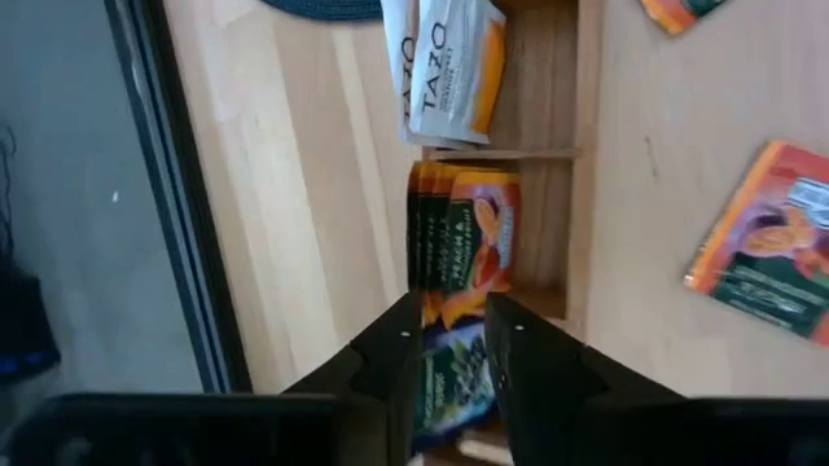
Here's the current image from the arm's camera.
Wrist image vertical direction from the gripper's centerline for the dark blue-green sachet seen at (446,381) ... Down
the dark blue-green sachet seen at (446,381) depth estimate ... 8.2 inches
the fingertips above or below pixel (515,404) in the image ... Above
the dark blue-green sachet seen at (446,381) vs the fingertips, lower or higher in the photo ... Lower
